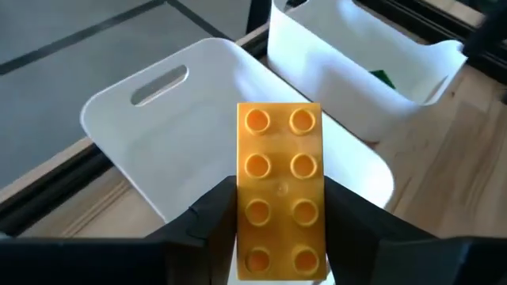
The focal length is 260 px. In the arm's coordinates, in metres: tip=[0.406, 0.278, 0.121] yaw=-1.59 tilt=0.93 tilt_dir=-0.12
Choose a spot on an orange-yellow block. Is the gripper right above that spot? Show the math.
Orange-yellow block: at (279, 190)
Spot straight below the gripper: (279, 189)
Error right in the image ≈ -0.003 m
Error up in the image ≈ -0.006 m
Image right, in the arm's axes = (cos(yaw), sin(yaw)) = (cos(-1.59), sin(-1.59)) = (-0.019, -1.000)
Image up, in the arm's axes = (-sin(yaw), cos(yaw)) = (1.000, -0.019)
Move = error right × image right + error up × image up = -0.003 × (-0.019, -1.000) + (-0.006) × (1.000, -0.019) = (-0.006, 0.003) m
Target = tip + move = (0.406, 0.278) + (-0.006, 0.003) = (0.400, 0.281) m
Distance to move = √((-0.006)² + 0.003²) = 0.007 m
Lined up (within 0.02 m)? 0.007 < 0.02, so yes
